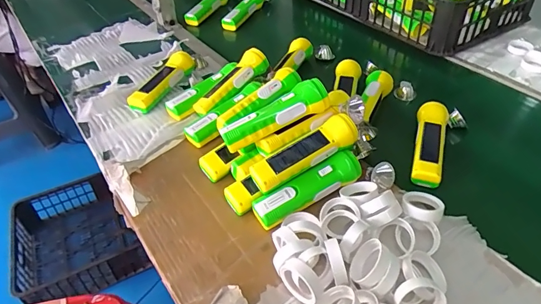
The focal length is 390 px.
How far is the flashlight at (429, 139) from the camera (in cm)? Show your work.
Endpoints: (434, 101), (424, 187)
Physical size ≈ 14.1 cm
Size in the image = √((434 - 424)² + (187 - 101)²) = 87 px
Distance from the camera = focal length · physical size / size in the image = 390 · 14.1 / 87 = 63.2 cm
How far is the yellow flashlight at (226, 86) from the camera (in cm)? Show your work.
Endpoints: (200, 116), (263, 53)
Physical size ≈ 16.6 cm
Size in the image = √((263 - 200)² + (116 - 53)²) = 89 px
Distance from the camera = focal length · physical size / size in the image = 390 · 16.6 / 89 = 72.7 cm
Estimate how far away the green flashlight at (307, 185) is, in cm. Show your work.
Endpoints: (256, 217), (358, 159)
Physical size ≈ 16.7 cm
Size in the image = √((358 - 256)² + (217 - 159)²) = 117 px
Distance from the camera = focal length · physical size / size in the image = 390 · 16.7 / 117 = 55.7 cm
